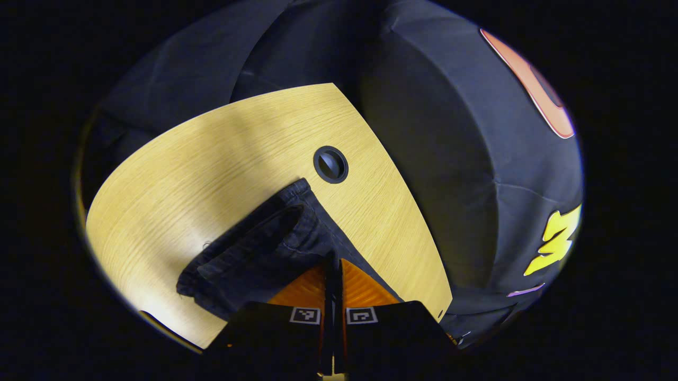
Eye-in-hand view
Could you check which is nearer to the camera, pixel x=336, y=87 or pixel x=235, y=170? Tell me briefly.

That would be pixel x=235, y=170.

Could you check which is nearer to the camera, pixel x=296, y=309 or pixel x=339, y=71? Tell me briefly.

That would be pixel x=296, y=309.

